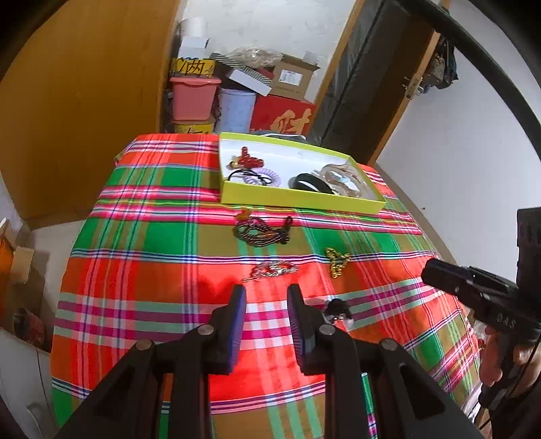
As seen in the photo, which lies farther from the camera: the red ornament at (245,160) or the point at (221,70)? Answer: the point at (221,70)
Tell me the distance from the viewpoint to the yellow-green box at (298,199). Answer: 27.3 cm
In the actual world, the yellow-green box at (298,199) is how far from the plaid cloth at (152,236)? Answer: 18.6 cm
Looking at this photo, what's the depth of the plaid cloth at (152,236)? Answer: 19.4 cm
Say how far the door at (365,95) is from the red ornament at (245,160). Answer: 198.1 cm
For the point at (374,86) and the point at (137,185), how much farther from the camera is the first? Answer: 119.1 cm
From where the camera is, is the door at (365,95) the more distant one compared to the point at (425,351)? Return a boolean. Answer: true
